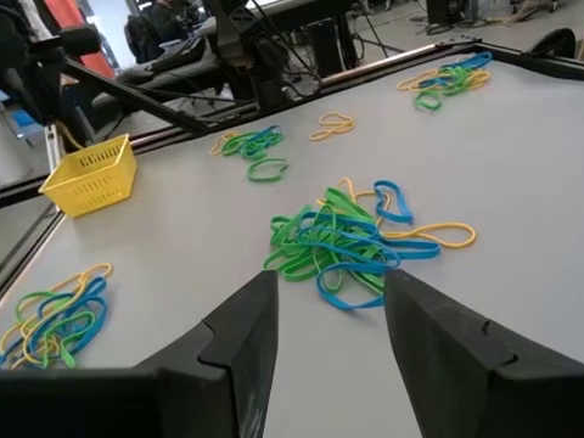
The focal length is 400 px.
**Question:** How far from the camera would you say the spot at pixel (416, 236) is in centimeters?
**Answer:** 31.6 cm

**Question:** Between the spot at pixel (404, 211) and the spot at pixel (197, 192), which is at greater depth?
**Answer:** the spot at pixel (197, 192)

**Question:** Is it the case that the spot at pixel (461, 386) is closer to the camera than the spot at pixel (470, 194)? True or false?
**Answer:** true

**Question:** What's the distance to the spot at pixel (433, 211) from the camera position in centimeters?
**Answer:** 33.9 cm

